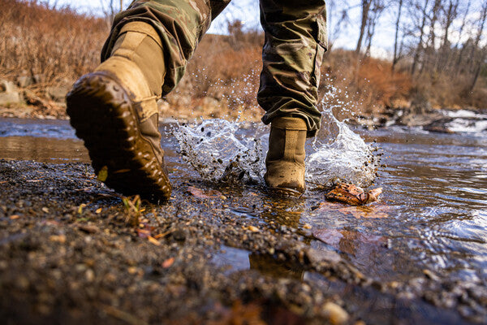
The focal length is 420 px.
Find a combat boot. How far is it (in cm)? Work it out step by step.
Position in the image: (125, 114)
Edge pixels: (123, 27), (127, 194)
Size in pixels = √((127 − 123)² + (194 − 27)²) = 167 px
Physical size ≈ 25.0 cm
Depth = focal length × physical size ÷ size in pixels = 420 × 25.0 ÷ 167 = 62.9 cm
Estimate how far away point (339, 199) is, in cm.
88.1
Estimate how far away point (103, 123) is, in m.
0.585
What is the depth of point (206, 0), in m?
0.850
